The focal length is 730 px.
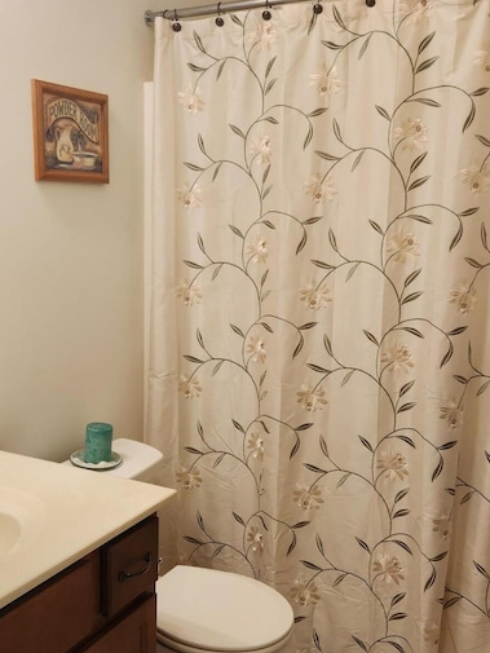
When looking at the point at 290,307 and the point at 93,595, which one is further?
the point at 290,307

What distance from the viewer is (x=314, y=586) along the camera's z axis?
2.22 metres

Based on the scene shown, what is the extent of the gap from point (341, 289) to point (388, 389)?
0.30 metres

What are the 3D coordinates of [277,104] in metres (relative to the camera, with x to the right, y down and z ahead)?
(0.09, -0.61, 2.06)

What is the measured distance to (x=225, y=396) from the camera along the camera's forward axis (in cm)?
224

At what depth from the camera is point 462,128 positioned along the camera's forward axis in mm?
1873

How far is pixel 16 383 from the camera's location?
184cm

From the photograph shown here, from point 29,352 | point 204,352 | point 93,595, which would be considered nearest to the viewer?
point 93,595

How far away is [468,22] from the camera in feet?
6.08

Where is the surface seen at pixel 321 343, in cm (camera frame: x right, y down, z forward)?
(21, 5, 210)

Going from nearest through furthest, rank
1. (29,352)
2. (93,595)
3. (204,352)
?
(93,595)
(29,352)
(204,352)

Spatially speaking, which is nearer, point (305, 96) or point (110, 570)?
point (110, 570)

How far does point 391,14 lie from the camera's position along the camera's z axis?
192 cm

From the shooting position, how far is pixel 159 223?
219cm

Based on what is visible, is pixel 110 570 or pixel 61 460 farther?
pixel 61 460

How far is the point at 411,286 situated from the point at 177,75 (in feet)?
3.01

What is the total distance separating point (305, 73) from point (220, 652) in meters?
1.51

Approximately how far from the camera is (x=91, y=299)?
6.79ft

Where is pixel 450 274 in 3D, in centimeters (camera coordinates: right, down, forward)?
(52, -13, 191)

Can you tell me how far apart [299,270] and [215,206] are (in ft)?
1.05

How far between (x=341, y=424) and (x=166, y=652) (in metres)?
0.78

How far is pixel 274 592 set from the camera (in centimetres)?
195

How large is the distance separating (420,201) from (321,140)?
1.05 ft
